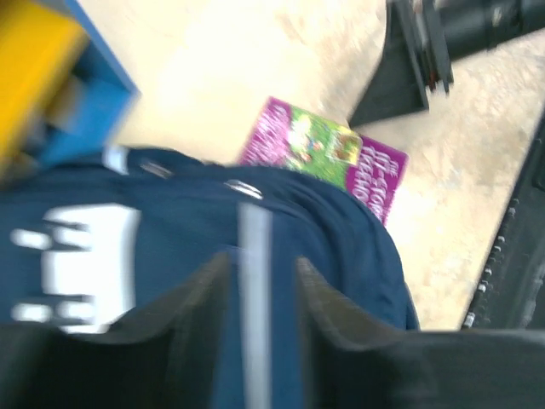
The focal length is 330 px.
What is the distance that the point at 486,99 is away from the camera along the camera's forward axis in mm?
478

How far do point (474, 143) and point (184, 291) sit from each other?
491 mm

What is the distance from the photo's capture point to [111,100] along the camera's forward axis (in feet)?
1.437

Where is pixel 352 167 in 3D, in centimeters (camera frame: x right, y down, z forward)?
(9.5, -5.1, 42.2)

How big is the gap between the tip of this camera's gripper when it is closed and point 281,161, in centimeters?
28.3

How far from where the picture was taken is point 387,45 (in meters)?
0.289

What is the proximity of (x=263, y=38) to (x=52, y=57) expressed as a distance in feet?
0.907

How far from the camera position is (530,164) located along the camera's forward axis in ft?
1.506

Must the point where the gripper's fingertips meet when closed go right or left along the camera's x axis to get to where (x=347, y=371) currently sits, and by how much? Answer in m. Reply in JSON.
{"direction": "right", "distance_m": 0.018}

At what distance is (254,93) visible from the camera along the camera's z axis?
1.513 ft

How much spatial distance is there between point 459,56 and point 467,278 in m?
0.275

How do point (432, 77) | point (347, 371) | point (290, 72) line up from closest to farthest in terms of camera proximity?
point (347, 371)
point (432, 77)
point (290, 72)

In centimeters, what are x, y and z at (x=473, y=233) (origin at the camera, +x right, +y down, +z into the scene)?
(26.2, 3.6, 44.1)

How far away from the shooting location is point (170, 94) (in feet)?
1.496

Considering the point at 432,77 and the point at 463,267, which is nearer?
the point at 432,77

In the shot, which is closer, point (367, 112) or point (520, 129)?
point (367, 112)

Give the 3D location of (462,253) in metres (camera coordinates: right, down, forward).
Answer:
(0.244, 0.061, 0.435)

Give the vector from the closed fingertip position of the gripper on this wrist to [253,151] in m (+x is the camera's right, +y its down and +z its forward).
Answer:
(-0.024, -0.096, 0.278)

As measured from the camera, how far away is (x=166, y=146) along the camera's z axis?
442 mm

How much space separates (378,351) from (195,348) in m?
0.063

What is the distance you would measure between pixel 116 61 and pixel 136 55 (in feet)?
0.307

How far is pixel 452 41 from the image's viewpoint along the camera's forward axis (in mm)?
291

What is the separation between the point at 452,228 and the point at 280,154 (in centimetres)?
25.0

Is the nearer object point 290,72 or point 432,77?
point 432,77

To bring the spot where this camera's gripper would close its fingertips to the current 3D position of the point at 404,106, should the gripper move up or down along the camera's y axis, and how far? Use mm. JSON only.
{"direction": "up", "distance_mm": 119}

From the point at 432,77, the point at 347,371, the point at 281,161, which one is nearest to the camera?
the point at 347,371

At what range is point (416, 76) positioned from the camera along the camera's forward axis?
289 millimetres
